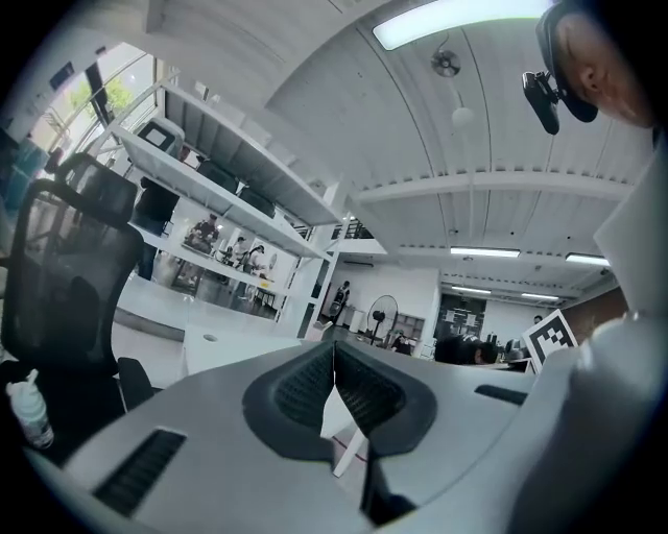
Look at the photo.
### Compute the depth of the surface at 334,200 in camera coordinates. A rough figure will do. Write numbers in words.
Two hundred thirty-one centimetres

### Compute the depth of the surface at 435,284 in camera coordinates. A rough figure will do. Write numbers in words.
Four hundred sixty-two centimetres

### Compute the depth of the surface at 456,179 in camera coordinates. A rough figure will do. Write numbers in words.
One hundred sixty-seven centimetres

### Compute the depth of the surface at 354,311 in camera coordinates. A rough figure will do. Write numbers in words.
Five hundred sixty-nine centimetres

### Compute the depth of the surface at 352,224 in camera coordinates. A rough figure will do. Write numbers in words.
Six hundred twenty-two centimetres

